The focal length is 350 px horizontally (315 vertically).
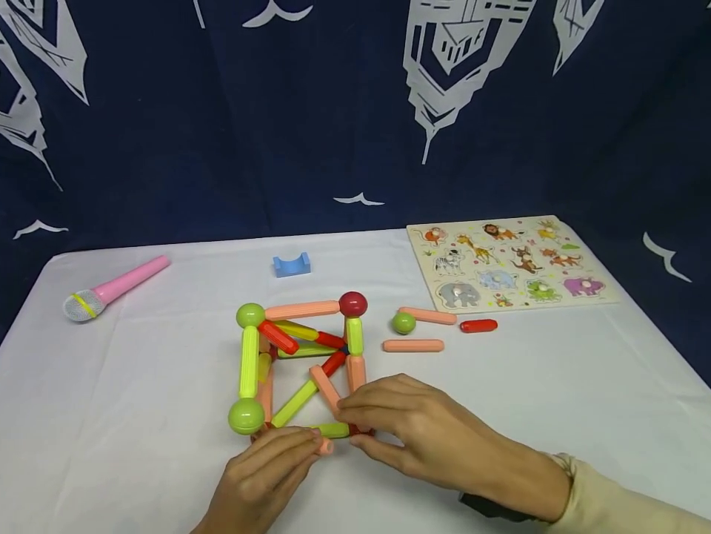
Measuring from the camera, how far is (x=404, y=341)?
523mm

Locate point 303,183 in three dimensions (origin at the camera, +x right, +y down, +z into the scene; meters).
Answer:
(-0.086, -0.151, 0.568)

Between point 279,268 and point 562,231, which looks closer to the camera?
point 279,268

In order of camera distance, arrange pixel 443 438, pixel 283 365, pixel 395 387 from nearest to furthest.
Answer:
pixel 443 438
pixel 395 387
pixel 283 365

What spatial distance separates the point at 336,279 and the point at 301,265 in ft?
0.219

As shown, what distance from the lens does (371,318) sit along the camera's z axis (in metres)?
0.561

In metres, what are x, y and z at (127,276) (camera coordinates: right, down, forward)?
(-0.384, 0.017, 0.551)

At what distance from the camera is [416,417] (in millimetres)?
286

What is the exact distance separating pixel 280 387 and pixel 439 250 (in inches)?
15.23

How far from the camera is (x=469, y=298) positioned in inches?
23.66

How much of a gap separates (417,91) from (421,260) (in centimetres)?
30.1

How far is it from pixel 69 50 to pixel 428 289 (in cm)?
57.6

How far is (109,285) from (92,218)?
13.9cm

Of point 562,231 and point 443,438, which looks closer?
point 443,438

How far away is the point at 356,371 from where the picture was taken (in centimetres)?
42.5

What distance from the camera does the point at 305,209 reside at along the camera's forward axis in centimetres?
62.0

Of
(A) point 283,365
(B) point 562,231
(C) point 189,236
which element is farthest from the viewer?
(B) point 562,231

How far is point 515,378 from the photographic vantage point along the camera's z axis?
513 mm

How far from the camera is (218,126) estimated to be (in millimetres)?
460

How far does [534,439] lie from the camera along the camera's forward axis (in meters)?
0.468

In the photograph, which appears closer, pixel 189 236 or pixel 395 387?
pixel 395 387

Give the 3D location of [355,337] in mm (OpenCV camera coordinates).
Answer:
(-1, 93, 420)

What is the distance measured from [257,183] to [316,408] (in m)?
0.384
